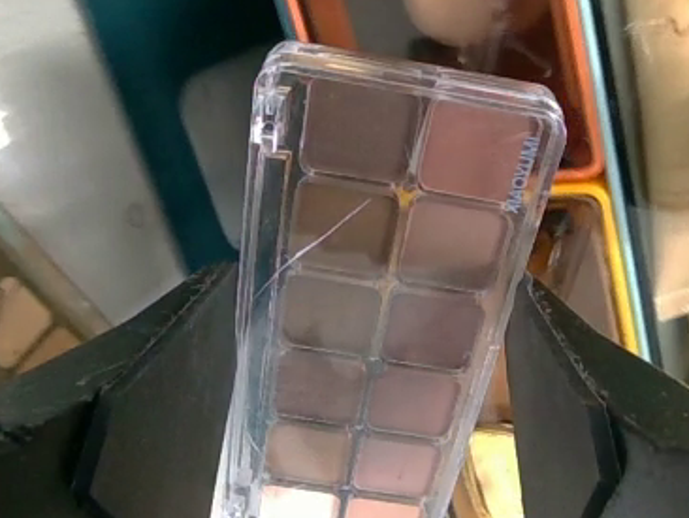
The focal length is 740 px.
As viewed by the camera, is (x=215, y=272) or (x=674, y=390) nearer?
(x=674, y=390)

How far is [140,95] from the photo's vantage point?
24.3 cm

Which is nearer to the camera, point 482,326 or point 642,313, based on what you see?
point 482,326

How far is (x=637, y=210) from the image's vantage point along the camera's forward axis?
0.16 meters

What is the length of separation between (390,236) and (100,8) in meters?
0.15

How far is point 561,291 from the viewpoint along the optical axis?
18.4 cm

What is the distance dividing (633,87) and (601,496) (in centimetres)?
10.3

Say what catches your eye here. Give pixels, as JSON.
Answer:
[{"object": "clear rectangular eyeshadow palette", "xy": [392, 292]}]

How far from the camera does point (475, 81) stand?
4.72 inches

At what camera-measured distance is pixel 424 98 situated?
11.9cm

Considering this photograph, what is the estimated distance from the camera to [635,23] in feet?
0.48

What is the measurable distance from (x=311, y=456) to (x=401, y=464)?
0.02m

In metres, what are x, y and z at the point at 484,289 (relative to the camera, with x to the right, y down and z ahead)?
(0.026, 0.006, 0.138)

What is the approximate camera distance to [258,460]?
16.7cm

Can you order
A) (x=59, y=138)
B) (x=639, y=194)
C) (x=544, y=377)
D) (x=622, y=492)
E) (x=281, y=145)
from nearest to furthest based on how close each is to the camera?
(x=622, y=492) < (x=544, y=377) < (x=281, y=145) < (x=639, y=194) < (x=59, y=138)

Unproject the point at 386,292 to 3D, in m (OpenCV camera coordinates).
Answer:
(0.008, 0.006, 0.140)

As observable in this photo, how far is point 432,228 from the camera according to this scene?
0.433 ft

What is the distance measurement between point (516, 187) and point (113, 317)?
0.16 metres
